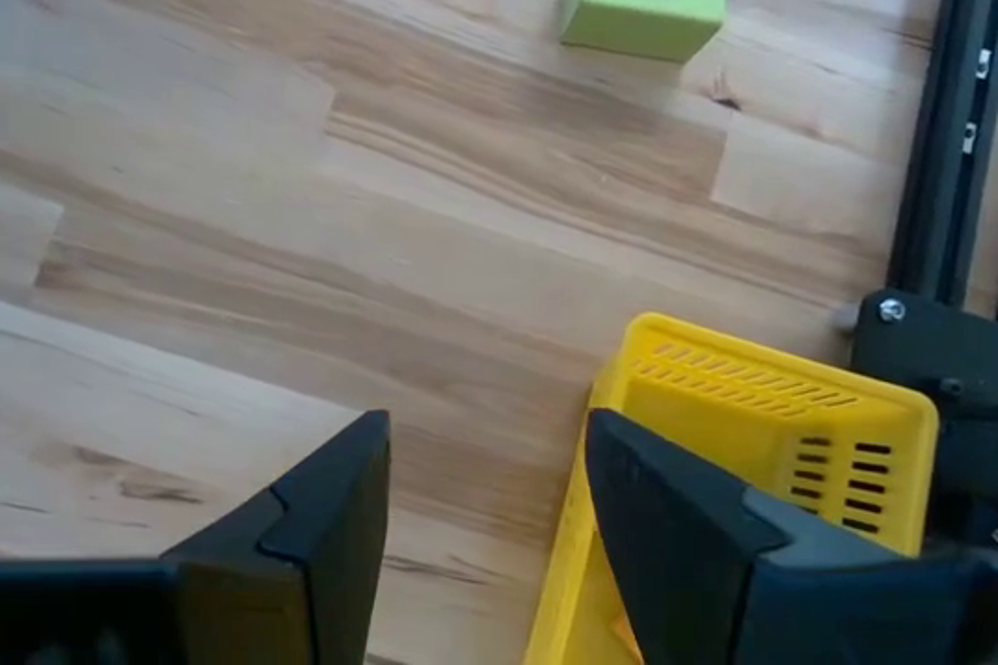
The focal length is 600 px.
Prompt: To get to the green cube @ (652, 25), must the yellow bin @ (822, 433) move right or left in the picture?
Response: left

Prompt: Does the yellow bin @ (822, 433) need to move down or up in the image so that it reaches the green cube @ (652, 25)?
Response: up

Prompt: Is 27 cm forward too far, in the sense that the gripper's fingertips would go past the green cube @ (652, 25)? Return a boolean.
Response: true

